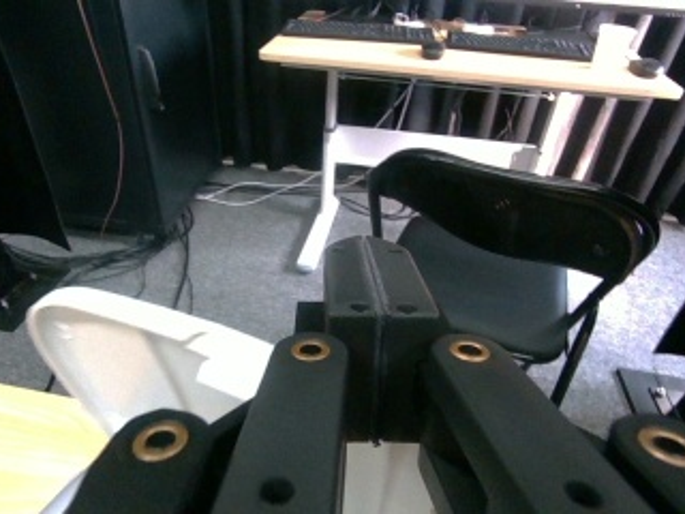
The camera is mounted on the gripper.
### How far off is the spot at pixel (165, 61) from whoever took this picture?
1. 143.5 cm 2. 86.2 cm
1

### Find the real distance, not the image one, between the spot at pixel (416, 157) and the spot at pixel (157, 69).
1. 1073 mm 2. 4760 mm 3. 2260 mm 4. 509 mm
1

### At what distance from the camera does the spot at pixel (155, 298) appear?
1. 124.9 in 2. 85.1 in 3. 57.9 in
3

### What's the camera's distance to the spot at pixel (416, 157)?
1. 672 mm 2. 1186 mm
1

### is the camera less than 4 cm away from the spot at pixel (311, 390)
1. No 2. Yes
1

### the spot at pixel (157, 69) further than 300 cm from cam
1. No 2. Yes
1

